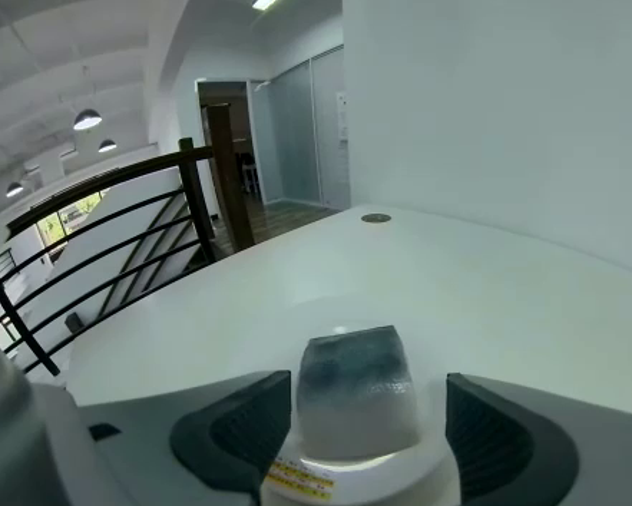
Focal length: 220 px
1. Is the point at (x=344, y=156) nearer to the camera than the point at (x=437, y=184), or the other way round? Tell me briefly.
The point at (x=437, y=184), I think.
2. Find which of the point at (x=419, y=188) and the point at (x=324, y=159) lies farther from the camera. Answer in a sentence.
The point at (x=324, y=159) is farther.
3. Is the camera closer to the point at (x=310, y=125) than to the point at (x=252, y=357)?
No
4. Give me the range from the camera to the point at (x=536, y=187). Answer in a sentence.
The camera is 26.3 centimetres from the point at (x=536, y=187).
